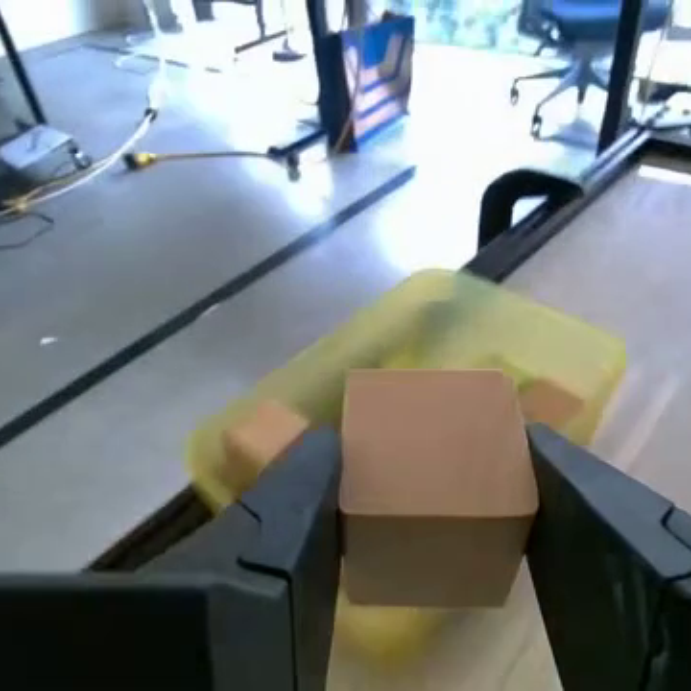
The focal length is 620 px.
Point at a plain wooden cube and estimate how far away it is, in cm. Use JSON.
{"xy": [436, 467], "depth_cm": 9.3}
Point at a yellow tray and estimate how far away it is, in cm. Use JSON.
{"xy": [450, 323], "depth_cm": 36.6}
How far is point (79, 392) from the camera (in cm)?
169.7
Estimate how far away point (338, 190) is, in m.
2.515
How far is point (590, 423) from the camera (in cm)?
29.9
